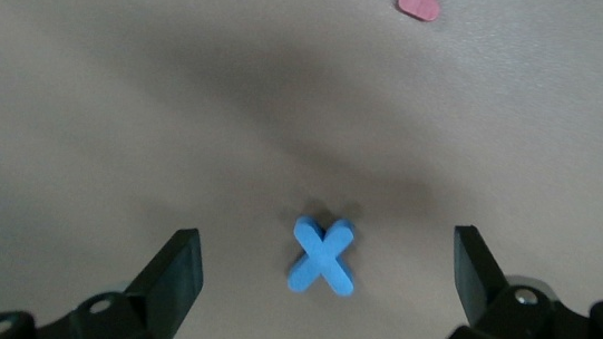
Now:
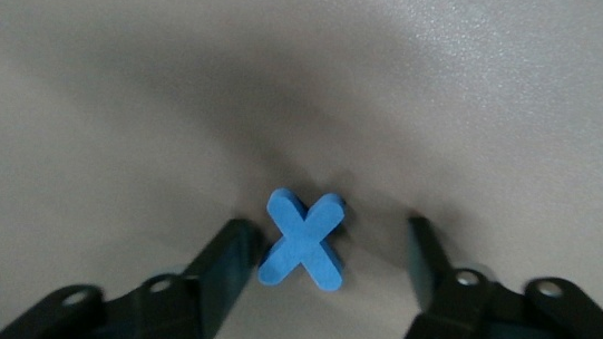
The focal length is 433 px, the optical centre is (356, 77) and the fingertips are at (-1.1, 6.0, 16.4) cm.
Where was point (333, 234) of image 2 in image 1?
[346, 251]
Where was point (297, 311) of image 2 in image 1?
[320, 312]
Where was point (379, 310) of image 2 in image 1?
[383, 309]
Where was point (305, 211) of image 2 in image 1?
[323, 234]
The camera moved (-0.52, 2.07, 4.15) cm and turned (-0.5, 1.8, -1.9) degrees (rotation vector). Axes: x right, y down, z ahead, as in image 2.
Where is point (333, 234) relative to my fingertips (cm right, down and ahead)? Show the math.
In image 1: (346, 251)
Lens distortion: small, but there's too little parallax to triangulate reliably
Depth by eye ≈ 14.8 cm
Right of the camera = (x - centre x) × depth / focal length = (333 - 356) × 14.8 / 433 = -0.8 cm
Down from the camera = (y - centre y) × depth / focal length = (234 - 77) × 14.8 / 433 = 5.4 cm
From the fingertips = (right, down, depth) - fingertips = (-0.8, 5.4, 14.8) - (-1.1, 6.0, 16.4) = (0.3, -0.6, -1.6) cm
Between the fingers? yes
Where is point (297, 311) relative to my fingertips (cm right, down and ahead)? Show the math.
In image 1: (320, 312)
Lens distortion: small
Without the rotation = (320, 312) rotated by (0.5, -1.8, 1.9) degrees = (299, 306)
Parallax in y = 306 - 311 = -5 px, too small to triangulate
Depth by eye ≈ 15.1 cm
Right of the camera = (x - centre x) × depth / focal length = (297 - 356) × 15.1 / 433 = -2.1 cm
Down from the camera = (y - centre y) × depth / focal length = (311 - 77) × 15.1 / 433 = 8.2 cm
From the fingertips = (right, down, depth) - fingertips = (-2.1, 8.2, 15.1) - (-1.1, 6.0, 16.4) = (-1.0, 2.2, -1.3) cm
Between the fingers? no
